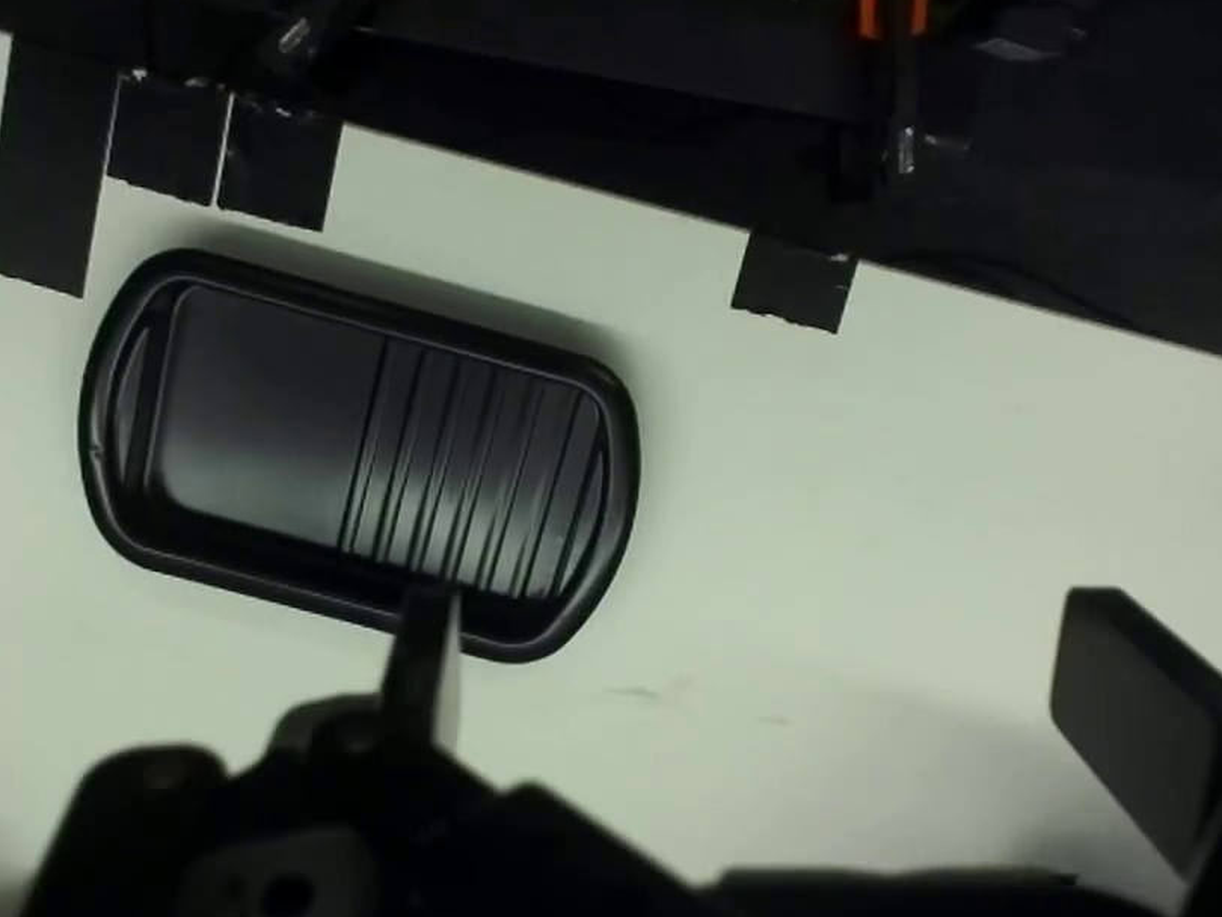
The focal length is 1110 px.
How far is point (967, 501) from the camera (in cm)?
52.9
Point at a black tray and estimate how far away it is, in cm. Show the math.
Location: (356, 442)
Opposite edges: (84, 385), (630, 532)
Size in pixels = √((630 - 84)² + (532 - 385)²) = 565 px
Actual size ≈ 26.3 cm
Distance from the camera = focal length × actual size / size in pixels = 1110 × 26.3 / 565 = 51.7 cm
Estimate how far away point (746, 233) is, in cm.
50.2
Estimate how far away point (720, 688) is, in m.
0.559
